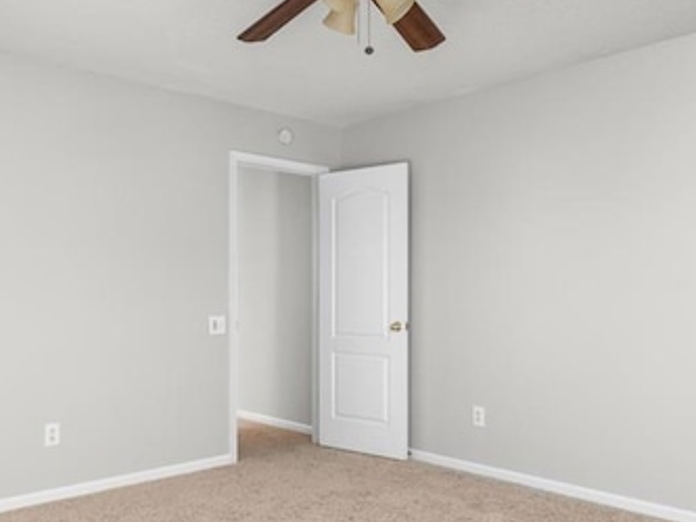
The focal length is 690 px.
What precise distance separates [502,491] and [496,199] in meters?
1.74

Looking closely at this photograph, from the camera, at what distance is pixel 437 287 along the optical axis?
4.61 m

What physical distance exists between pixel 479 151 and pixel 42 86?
2587mm

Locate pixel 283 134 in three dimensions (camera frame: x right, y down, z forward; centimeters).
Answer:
(-46, -89, 495)

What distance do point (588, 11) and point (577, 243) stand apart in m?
1.27

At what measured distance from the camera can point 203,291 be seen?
4.44 meters

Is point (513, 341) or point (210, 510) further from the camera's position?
point (513, 341)

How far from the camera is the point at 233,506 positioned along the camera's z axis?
11.9 ft

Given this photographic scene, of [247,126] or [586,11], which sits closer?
[586,11]

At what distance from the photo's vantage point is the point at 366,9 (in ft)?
10.3

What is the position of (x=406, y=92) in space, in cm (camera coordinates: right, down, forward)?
(37, -106, 446)

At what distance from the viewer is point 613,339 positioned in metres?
3.74

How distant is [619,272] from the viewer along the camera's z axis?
12.2 feet

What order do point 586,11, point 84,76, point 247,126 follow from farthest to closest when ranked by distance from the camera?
point 247,126 > point 84,76 > point 586,11

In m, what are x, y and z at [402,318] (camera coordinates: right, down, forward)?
(0.37, 0.40, 4.71)

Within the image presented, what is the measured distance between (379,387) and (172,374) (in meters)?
1.43

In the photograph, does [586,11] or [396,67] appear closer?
[586,11]

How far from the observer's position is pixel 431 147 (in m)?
4.71

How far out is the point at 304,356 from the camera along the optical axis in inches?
222

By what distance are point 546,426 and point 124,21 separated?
10.2ft

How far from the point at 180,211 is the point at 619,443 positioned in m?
2.88

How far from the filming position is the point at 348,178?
502 centimetres

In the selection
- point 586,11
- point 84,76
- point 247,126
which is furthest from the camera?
point 247,126
